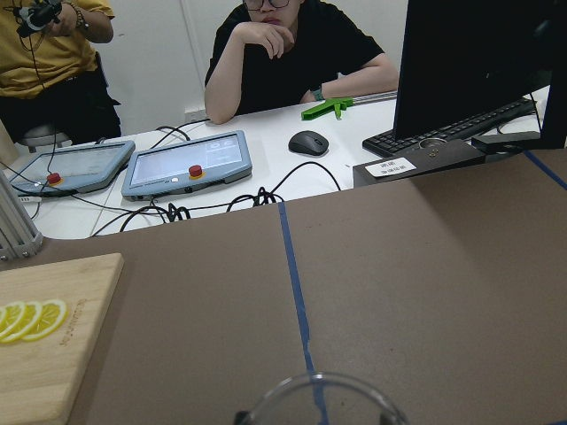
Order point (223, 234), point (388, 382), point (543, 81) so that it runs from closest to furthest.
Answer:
point (388, 382) → point (223, 234) → point (543, 81)

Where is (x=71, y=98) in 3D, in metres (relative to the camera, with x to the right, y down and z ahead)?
(-0.725, -0.383, 1.392)

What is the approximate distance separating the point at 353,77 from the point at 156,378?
41.65 inches

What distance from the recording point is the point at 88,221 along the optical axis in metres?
0.877

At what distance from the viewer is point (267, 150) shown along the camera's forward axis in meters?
1.039

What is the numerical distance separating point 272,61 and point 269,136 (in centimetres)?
27.7

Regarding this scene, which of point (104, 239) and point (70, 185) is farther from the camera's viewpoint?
point (70, 185)

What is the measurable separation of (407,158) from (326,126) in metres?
0.379

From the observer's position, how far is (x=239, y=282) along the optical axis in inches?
20.14

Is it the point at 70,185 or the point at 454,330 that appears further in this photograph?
the point at 70,185

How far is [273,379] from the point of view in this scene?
39.5cm

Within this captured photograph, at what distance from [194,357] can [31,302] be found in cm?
22.8

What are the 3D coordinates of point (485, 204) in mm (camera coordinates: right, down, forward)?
(280, -9, 571)

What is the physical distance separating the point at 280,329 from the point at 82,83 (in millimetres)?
1382

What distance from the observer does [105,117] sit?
1.369m

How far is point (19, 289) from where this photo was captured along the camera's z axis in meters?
0.530

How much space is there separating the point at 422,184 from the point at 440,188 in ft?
0.093

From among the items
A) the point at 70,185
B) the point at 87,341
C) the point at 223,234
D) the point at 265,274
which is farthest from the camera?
the point at 70,185

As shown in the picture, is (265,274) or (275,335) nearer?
(275,335)

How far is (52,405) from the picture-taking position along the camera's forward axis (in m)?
0.385

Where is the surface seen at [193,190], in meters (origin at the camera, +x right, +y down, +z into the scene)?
(-0.201, -0.045, 0.907)

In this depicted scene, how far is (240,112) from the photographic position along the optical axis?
128.8cm

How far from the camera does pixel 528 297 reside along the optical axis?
0.431 m
